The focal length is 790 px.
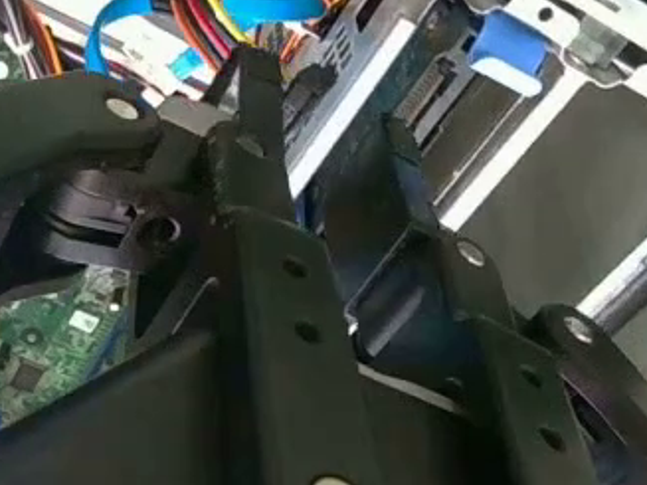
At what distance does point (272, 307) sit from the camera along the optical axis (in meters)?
0.082

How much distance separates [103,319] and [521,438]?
348 mm

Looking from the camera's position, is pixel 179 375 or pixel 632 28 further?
pixel 632 28

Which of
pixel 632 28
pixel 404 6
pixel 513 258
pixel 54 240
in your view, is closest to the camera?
pixel 54 240

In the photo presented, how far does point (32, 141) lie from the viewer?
0.297ft

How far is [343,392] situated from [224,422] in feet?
0.038

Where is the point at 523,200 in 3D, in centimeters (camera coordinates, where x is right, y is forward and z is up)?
(7.2, 29.2, 1.6)

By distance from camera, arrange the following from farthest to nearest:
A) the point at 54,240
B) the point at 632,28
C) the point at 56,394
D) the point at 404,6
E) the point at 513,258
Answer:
the point at 56,394, the point at 513,258, the point at 404,6, the point at 632,28, the point at 54,240

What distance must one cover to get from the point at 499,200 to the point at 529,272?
4.1 cm

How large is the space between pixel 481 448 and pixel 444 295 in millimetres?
32

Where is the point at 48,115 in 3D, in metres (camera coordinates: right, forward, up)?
(-0.035, 0.097, 0.016)

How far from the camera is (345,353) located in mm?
82

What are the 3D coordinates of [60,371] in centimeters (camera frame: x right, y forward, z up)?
(-14.4, 42.7, -7.0)

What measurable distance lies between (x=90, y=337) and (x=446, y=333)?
13.20 inches

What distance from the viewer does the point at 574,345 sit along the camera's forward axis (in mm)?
119

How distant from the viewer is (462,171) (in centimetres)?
20.0

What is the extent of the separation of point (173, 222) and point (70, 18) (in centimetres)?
24.5

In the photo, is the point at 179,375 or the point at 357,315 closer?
the point at 179,375

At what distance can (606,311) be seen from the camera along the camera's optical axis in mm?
210

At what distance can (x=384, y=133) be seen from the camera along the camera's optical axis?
14.9 cm

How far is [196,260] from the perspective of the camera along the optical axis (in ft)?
0.333

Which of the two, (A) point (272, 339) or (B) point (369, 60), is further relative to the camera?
(B) point (369, 60)

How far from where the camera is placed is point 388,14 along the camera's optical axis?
0.623ft
